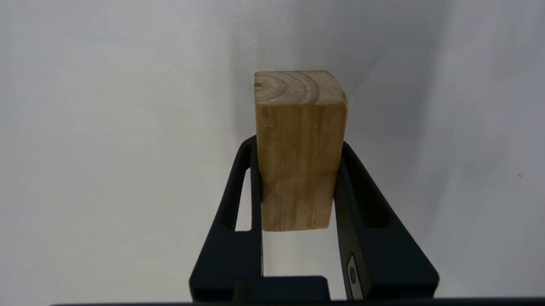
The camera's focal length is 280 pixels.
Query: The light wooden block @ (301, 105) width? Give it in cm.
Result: 2.9 cm
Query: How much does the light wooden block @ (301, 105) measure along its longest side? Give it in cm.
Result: 6.3 cm
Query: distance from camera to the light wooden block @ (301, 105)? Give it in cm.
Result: 8.6 cm
